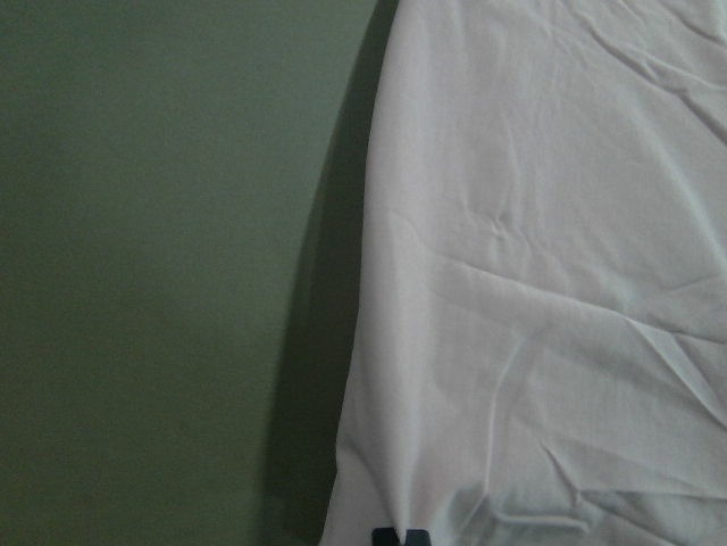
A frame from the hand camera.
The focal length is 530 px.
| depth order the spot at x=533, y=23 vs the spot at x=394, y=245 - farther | spot at x=533, y=23 |
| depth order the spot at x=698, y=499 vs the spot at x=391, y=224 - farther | spot at x=698, y=499 |
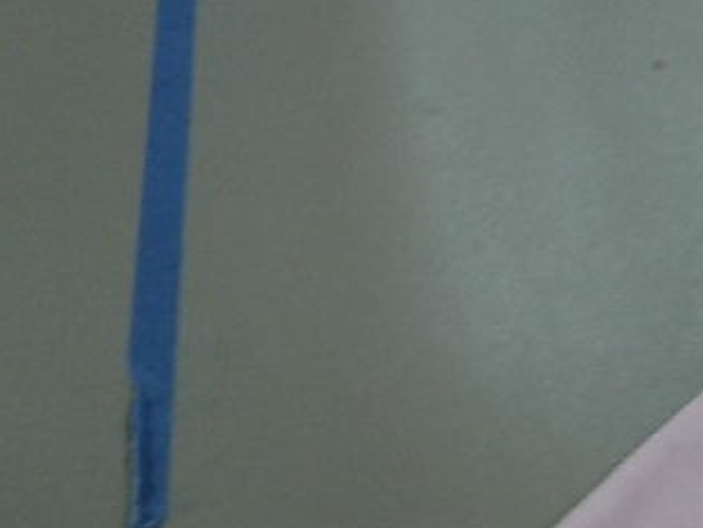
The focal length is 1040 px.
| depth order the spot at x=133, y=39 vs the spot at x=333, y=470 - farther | spot at x=133, y=39 |
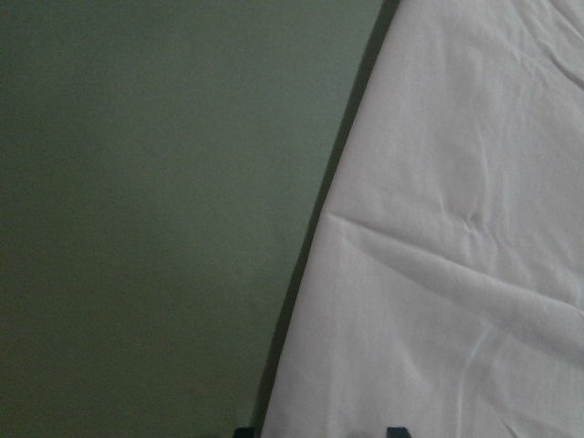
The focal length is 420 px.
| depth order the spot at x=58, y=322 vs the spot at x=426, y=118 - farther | spot at x=426, y=118 |
